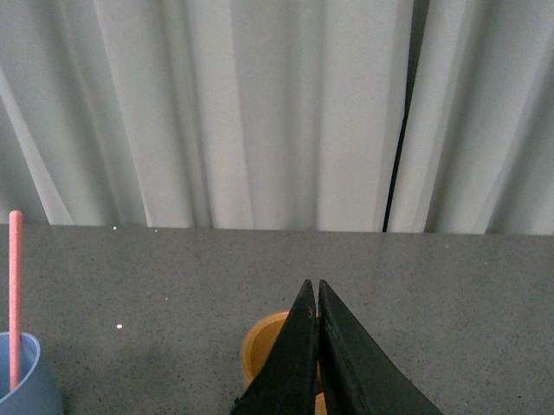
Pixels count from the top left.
Prompt: How far does the camera sit from the point at (310, 137)? Answer in millimeters.
Response: 569mm

Prompt: At which pixel can you see any cup, and how far away, in millimeters?
Response: (26, 380), 263mm

